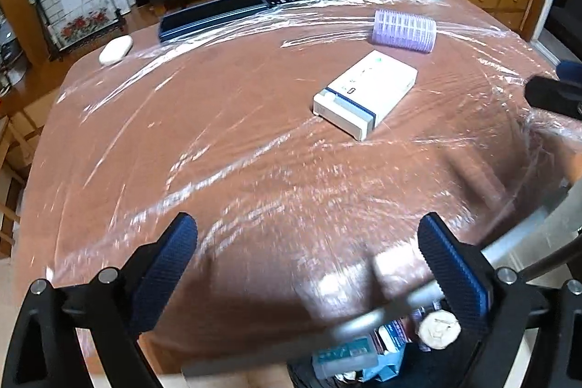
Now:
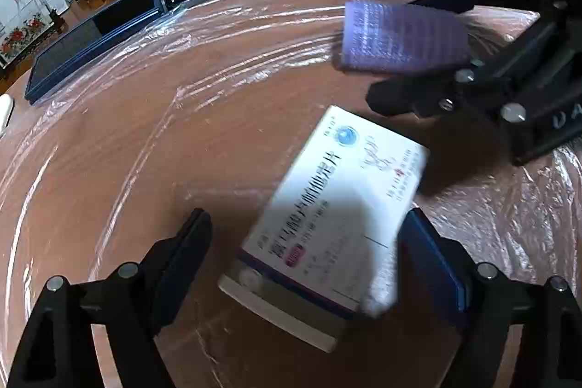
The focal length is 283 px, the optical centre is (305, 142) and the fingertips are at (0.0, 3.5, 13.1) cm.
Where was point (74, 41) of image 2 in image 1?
[203, 12]
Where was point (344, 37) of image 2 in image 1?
[375, 25]
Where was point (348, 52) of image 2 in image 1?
[375, 32]
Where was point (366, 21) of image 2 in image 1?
[385, 18]
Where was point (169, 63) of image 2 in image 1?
[274, 32]
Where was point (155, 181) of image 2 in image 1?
[271, 73]
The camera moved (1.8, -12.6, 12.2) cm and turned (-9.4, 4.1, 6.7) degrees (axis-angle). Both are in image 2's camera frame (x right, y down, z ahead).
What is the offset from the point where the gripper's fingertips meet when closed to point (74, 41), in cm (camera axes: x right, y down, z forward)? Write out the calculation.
Match in image 1: (203, 12)
Lens distortion: too large to triangulate
Depth by eye ≈ 18.6 cm
Right of the camera ≈ -21.7 cm
Down from the camera ≈ -9.5 cm
Offset = (right, down, depth) - fingertips = (-21.7, -9.5, 18.6) - (0.0, 3.5, 13.1) = (-21.7, -13.0, 5.5) cm
Would the fingertips close on that exact spot? no
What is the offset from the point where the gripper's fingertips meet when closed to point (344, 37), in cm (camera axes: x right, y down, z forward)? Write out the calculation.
Match in image 1: (375, 25)
Lens distortion: too large to triangulate
Depth by eye ≈ 14.2 cm
Right of the camera ≈ 2.1 cm
Down from the camera ≈ -5.5 cm
Offset = (right, down, depth) - fingertips = (2.1, -5.5, 14.2) - (0.0, 3.5, 13.1) = (2.1, -9.0, 1.1) cm
Would the fingertips close on that exact spot? no
